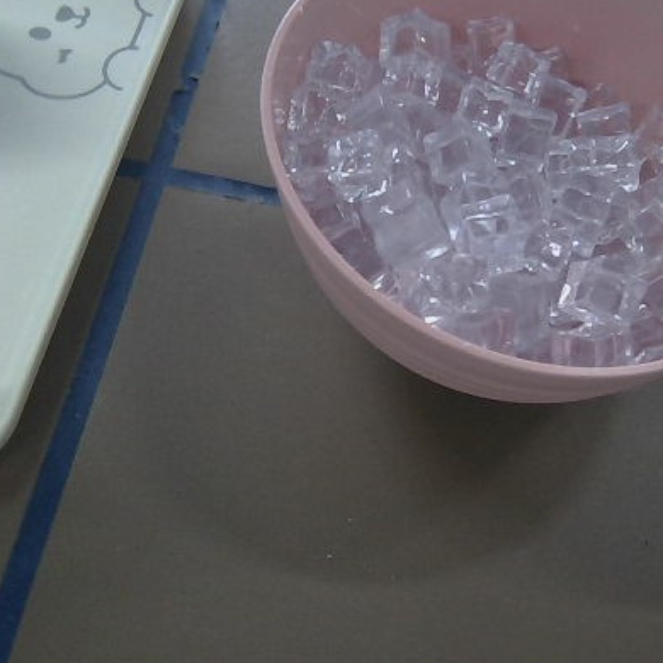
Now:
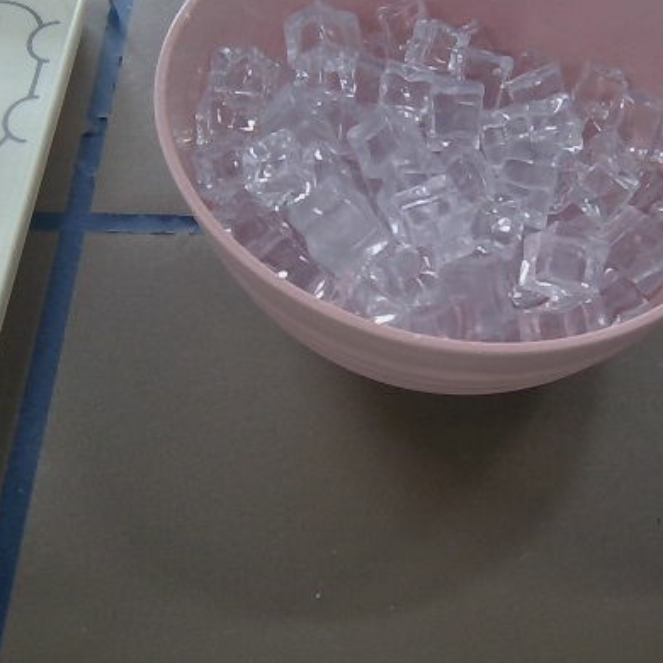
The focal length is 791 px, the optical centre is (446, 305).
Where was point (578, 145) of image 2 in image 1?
[634, 184]
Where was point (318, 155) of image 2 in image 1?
[396, 156]
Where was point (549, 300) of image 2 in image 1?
[583, 325]
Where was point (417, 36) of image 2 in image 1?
[501, 55]
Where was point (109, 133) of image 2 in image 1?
[198, 94]
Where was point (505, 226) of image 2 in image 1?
[555, 251]
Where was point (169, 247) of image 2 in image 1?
[239, 212]
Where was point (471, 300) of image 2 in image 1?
[513, 314]
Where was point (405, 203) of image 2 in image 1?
[469, 214]
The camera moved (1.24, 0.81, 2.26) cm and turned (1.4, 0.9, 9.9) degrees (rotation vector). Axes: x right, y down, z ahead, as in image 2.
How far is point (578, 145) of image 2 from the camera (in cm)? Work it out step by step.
Same point in image 1: (634, 184)
Lens distortion: small
Corrected for the turn = (634, 184) rotated by (-1.4, -0.9, -9.9) degrees = (599, 175)
Parallax in y = 175 - 145 = 30 px
Pixels from centre = 175 - 305 = -130 px
Depth = (focal length * move down - pixels from centre * move ahead) / parallax = (791 * 0.81 - (-130) * 2.26) / 30 = (640.71 - (-293.8)) / 30 = 934.51 / 30 = 31.2 cm
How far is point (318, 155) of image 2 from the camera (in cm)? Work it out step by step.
Same point in image 1: (396, 156)
Lens distortion: small
Corrected for the turn = (396, 156) rotated by (-1.4, -0.9, -9.9) degrees = (361, 187)
Parallax in x = 361 - 318 = 43 px
Pixels from centre = 361 - 446 = -85 px
Depth = (focal length * move right - pixels from centre * move ahead) / parallax = (791 * 1.24 - (-85) * 2.26) / 43 = (980.84 - (-192.1)) / 43 = 1172.94 / 43 = 27.3 cm
